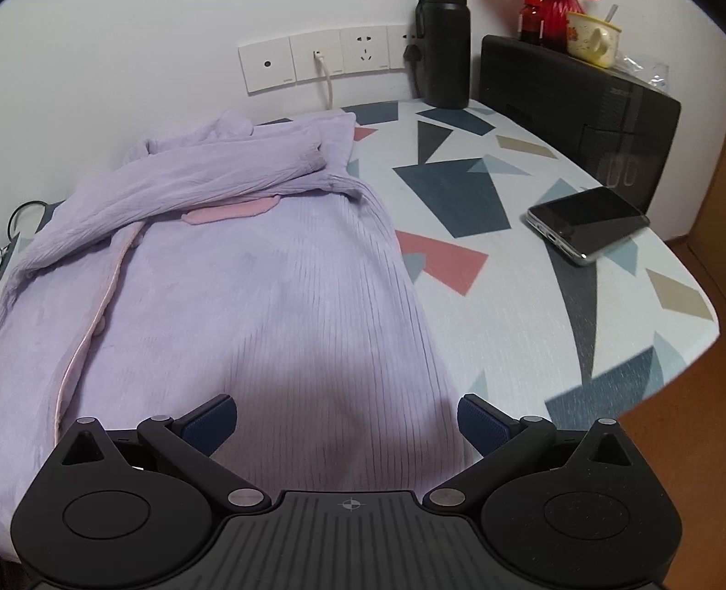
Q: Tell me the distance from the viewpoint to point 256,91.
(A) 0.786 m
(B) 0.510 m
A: B
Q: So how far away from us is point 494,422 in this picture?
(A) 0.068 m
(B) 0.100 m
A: B
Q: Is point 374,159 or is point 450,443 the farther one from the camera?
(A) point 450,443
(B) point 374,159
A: B
